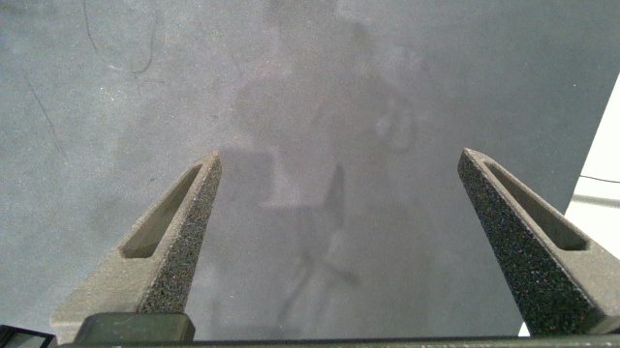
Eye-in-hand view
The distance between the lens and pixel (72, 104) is 0.232 m.
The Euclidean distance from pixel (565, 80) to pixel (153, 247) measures 0.415 m.
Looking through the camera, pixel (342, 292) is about 0.296 m away.
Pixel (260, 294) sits 0.278 m from the camera.
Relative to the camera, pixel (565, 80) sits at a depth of 0.332 m.
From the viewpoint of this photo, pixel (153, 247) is 0.082 m away.
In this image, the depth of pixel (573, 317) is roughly 0.070 m.
